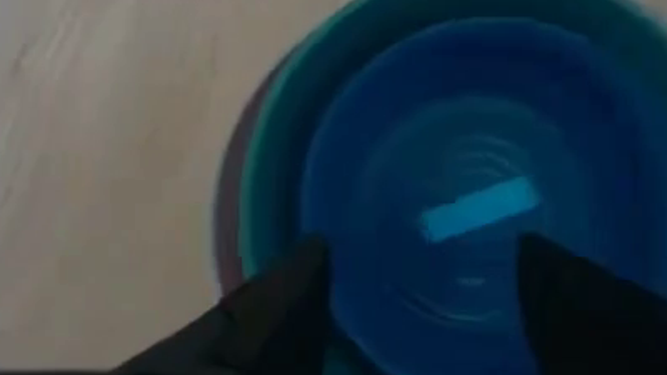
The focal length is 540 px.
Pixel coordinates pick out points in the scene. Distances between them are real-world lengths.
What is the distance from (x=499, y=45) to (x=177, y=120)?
0.144 metres

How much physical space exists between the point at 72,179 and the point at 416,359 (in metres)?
0.169

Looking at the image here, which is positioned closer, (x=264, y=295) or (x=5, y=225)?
(x=264, y=295)

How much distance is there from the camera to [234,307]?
2.91 inches

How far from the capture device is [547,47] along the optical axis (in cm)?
17.1

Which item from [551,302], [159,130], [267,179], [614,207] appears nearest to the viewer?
[551,302]

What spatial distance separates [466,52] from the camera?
17.5 centimetres

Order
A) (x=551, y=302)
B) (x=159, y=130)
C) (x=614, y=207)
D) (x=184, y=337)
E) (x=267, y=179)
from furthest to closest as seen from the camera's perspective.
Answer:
(x=159, y=130) → (x=614, y=207) → (x=267, y=179) → (x=551, y=302) → (x=184, y=337)

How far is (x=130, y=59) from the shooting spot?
24.7cm

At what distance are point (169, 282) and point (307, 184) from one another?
0.106 m

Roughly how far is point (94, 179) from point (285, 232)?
123mm

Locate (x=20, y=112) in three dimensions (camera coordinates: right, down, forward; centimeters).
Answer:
(-13.7, -3.3, 24.7)

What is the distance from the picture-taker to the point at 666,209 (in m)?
0.165

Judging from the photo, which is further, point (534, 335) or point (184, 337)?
point (534, 335)

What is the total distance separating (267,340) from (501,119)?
0.490 feet

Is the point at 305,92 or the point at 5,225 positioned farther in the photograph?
the point at 5,225

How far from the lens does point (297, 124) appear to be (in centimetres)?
16.0

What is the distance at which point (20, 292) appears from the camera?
0.797 feet

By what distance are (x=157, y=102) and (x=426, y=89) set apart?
0.416ft

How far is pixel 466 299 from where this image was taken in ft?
0.615

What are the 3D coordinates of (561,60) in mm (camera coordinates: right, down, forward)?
(77, -43, 173)

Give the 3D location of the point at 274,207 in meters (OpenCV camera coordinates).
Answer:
(-0.017, 0.006, 0.160)

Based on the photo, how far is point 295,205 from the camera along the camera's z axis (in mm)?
164
